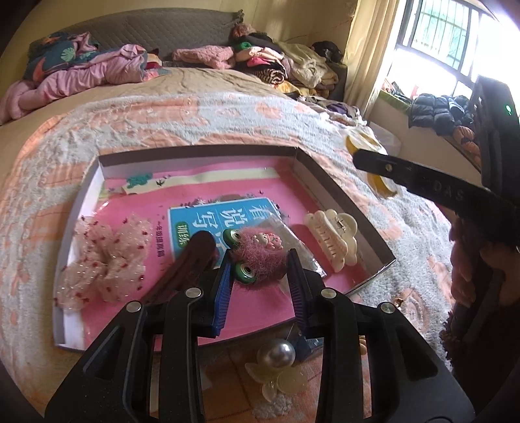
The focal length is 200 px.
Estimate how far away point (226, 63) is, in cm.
125.7
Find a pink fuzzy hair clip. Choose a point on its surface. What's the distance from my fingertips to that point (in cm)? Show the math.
Where the fingertips would meet: at (259, 259), depth ≈ 13.1 cm
Pink fuzzy hair clip: at (259, 254), depth ≈ 10.3 cm
Forward = object depth - fingertip depth = 10.3 - 13.1 = -2.8 cm
Right of the fingertips ≈ 0.0 cm
Down from the fingertips ≈ -1.0 cm
Total distance = sqrt(forward^2 + right^2 + down^2) = sqrt((-2.8)^2 + 0.0^2 + (-1.0)^2) = 3.0 cm
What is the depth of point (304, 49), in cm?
137.9
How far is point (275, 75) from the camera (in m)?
1.279
